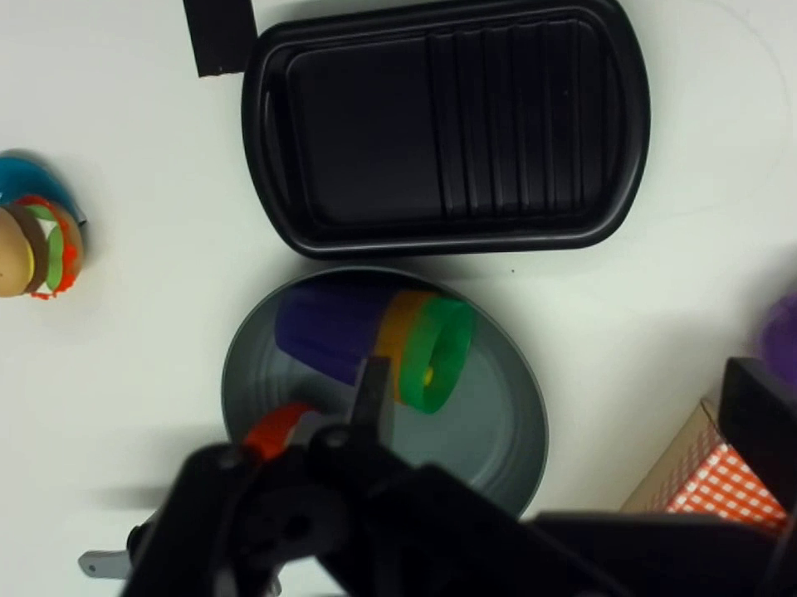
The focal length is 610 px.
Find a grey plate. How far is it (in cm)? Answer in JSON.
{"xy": [484, 436], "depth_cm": 46.6}
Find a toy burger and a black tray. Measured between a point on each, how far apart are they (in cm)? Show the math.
Toy burger: at (19, 243), depth ≈ 43.6 cm
Black tray: at (447, 117), depth ≈ 39.9 cm
Difference across the image ≈ 31.6 cm
Depth difference = 43.6 − 39.9 = 3.7 cm
Straight-line distance = √(difference across the image² + depth difference²) = √(31.6² + 3.7²) = 31.8 cm
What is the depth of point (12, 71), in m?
0.460
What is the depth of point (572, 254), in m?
0.412
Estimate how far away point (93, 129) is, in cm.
46.2
